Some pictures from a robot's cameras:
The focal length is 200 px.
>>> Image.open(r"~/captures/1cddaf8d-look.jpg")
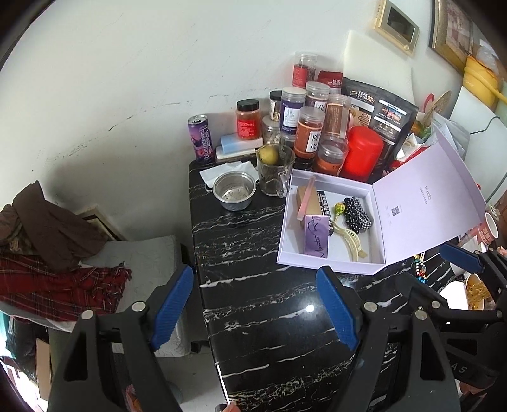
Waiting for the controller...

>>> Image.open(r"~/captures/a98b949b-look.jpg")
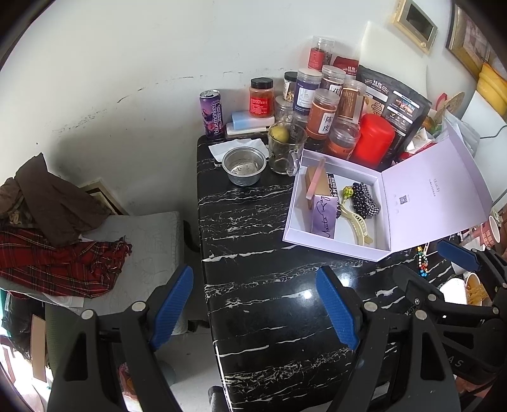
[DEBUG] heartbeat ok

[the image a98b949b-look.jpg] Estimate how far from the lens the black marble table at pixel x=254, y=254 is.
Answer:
approx. 0.375m
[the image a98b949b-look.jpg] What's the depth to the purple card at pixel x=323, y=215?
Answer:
approx. 0.372m
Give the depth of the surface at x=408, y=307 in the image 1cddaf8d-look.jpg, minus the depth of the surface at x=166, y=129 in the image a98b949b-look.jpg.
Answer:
-0.213m
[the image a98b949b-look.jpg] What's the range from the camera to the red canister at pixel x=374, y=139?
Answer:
approx. 0.398m
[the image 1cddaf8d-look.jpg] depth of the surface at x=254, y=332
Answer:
approx. 0.311m
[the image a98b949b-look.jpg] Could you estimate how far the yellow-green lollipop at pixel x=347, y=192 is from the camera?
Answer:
approx. 0.426m
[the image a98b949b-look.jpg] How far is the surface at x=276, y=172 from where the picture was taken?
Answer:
approx. 0.481m
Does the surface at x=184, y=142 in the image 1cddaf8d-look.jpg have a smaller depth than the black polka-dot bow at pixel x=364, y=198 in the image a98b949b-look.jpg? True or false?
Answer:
false
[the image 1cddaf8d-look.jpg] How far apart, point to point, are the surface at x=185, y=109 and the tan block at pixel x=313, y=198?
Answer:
approx. 0.409m
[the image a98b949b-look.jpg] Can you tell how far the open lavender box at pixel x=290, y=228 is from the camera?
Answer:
approx. 0.342m
